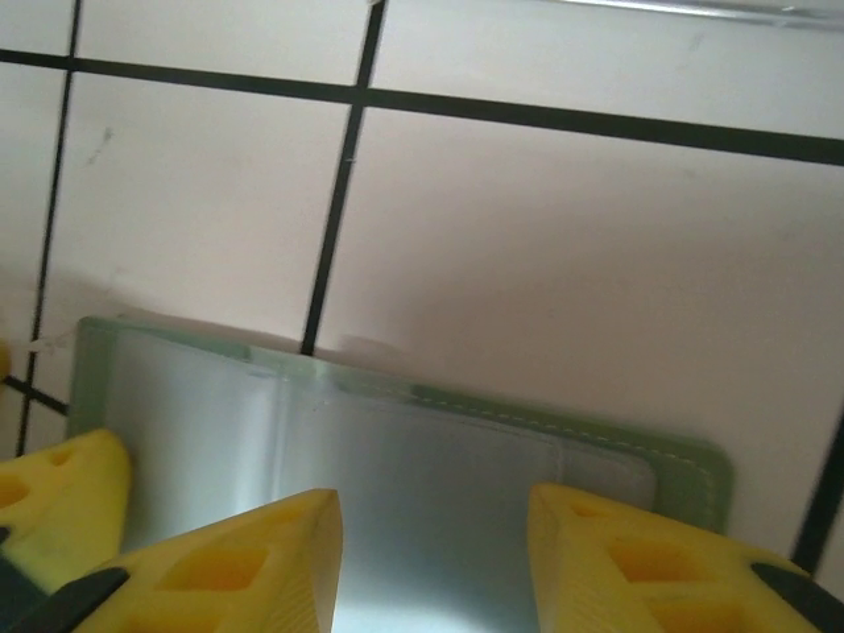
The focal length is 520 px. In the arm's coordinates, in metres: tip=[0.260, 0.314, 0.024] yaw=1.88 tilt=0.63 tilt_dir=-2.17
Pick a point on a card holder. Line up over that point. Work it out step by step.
Card holder: at (396, 435)
Going straight down, the gripper lands at: (457, 494)
Error right in the picture ≈ -0.013 m
Error up in the picture ≈ 0.011 m
Picture right, in the arm's axes = (cos(yaw), sin(yaw)) = (cos(1.88), sin(1.88)) = (-0.304, 0.953)
Picture up, in the arm's axes = (-sin(yaw), cos(yaw)) = (-0.953, -0.304)
Move = error right · picture right + error up · picture up = -0.013 · (-0.304, 0.953) + 0.011 · (-0.953, -0.304) = (-0.007, -0.016) m
Goal = tip + move = (0.260, 0.314) + (-0.007, -0.016) = (0.253, 0.298) m
Length of the move = √((-0.007)² + (-0.016)²) = 0.017 m
Lined up already (within 0.02 m)? 0.017 < 0.02, so yes
